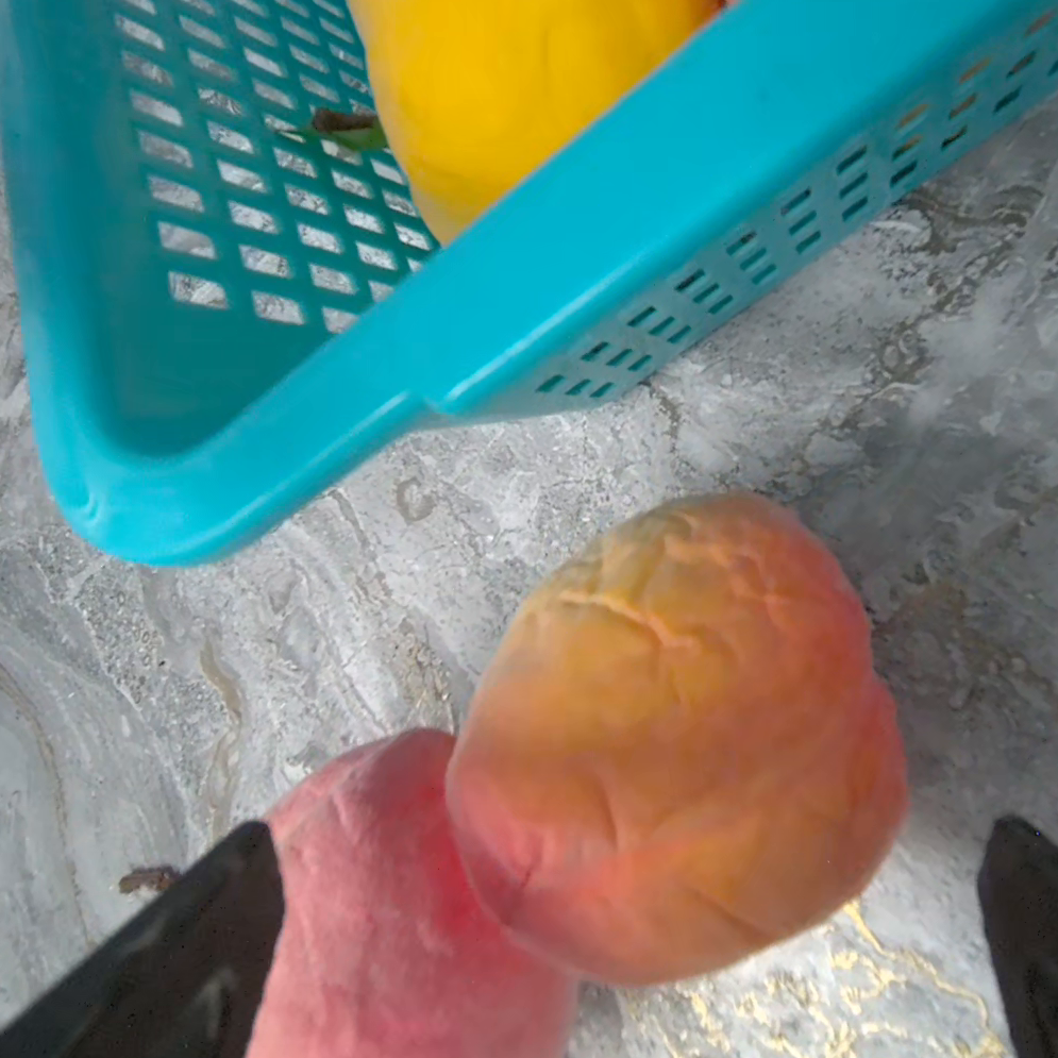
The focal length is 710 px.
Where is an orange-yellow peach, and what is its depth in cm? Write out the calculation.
Location: (678, 777)
Edge pixels: (459, 844), (870, 654)
Size in the image = √((870 − 459)² + (844 − 654)²) = 453 px
Real size ≈ 6.6 cm
Depth = focal length × real size ÷ size in the image = 710 × 6.6 ÷ 453 = 10.3 cm
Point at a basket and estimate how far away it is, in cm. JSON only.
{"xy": [253, 321], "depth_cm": 12.4}
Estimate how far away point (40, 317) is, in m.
0.105
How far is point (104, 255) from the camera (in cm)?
11.1
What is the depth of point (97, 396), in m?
0.099
